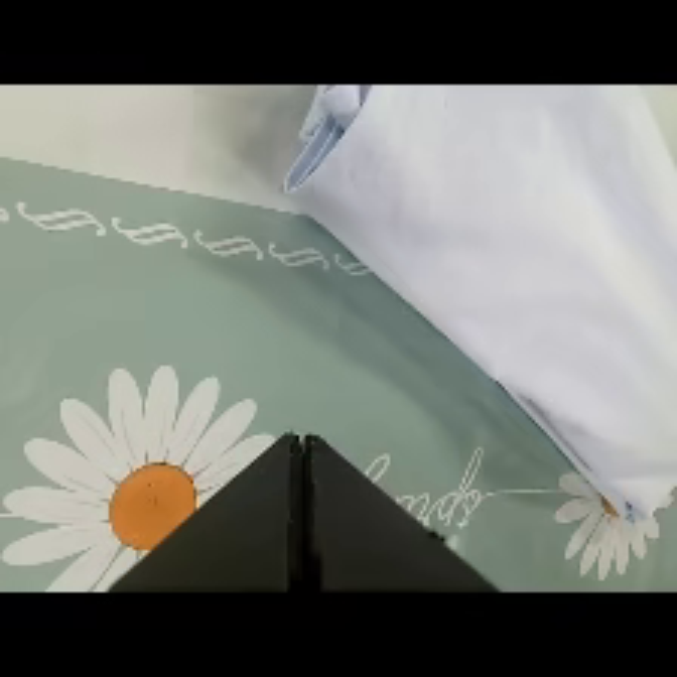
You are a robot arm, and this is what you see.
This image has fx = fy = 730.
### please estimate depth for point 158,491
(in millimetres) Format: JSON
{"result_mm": 304}

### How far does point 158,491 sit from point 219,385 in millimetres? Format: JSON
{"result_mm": 51}

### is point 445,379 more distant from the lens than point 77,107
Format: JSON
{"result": true}

